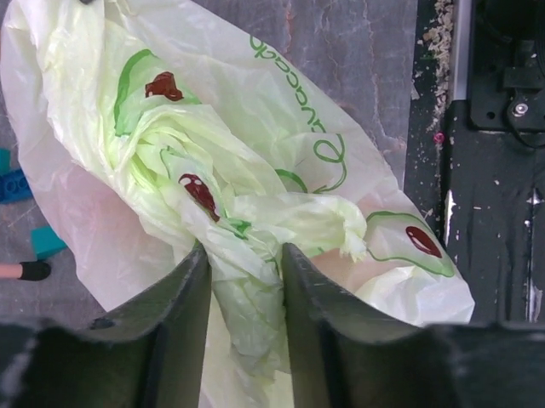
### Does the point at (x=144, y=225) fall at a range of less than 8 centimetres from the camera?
Nope

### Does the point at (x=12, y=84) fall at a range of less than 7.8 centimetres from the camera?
Nope

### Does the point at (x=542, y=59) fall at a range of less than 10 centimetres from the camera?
Nope

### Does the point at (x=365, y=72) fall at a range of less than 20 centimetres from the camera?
Nope

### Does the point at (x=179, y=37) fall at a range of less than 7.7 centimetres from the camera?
Nope

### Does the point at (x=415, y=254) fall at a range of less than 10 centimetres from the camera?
Nope

